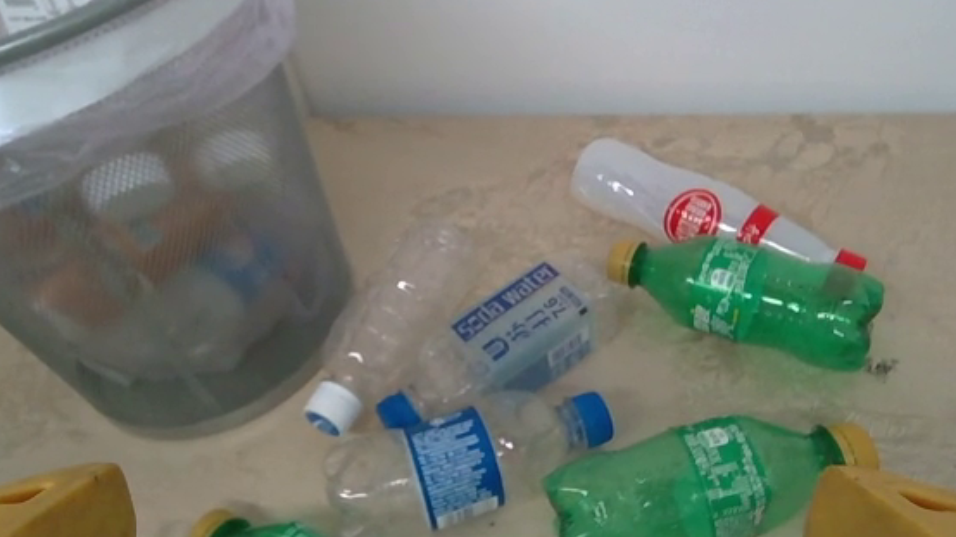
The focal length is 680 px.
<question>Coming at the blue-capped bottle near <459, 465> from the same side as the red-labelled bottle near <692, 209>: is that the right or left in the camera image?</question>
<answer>right</answer>
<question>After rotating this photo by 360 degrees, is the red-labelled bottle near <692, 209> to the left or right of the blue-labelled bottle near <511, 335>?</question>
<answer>right</answer>
